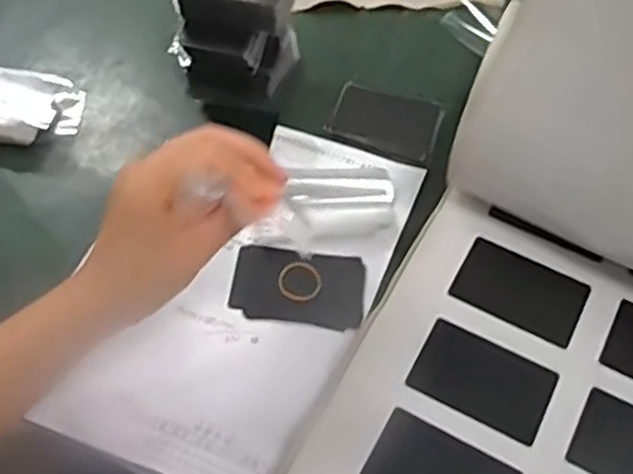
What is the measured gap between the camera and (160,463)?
0.44 metres

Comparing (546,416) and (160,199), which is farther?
(546,416)

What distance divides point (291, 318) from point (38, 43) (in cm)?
35.8

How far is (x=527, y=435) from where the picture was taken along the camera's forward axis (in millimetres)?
415

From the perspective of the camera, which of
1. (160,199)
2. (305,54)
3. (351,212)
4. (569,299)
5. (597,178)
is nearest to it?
(160,199)

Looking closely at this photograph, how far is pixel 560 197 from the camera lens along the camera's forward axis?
0.43m

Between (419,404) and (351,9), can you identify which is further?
(351,9)

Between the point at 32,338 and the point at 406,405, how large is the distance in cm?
21.8

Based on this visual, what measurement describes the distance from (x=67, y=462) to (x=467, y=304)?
3.061 ft

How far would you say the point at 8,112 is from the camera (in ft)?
1.93

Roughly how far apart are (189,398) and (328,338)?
0.10 metres

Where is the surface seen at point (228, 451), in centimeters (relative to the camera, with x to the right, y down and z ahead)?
(-5.6, 13.8, 44.9)

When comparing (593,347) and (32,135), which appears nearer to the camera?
(593,347)

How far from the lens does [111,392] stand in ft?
1.53

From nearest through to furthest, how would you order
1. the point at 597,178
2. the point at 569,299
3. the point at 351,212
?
the point at 597,178
the point at 569,299
the point at 351,212

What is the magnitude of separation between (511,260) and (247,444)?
0.22m

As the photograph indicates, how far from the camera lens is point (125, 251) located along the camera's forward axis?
0.38 metres

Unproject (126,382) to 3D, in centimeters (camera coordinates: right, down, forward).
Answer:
(-12.6, 9.7, 47.1)

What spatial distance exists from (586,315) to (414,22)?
1.129 feet

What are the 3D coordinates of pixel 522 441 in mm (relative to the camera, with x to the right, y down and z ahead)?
(124, 123, 414)

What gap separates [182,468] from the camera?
44.1 cm

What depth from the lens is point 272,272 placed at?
0.52 m

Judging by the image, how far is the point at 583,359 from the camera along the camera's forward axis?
0.44m
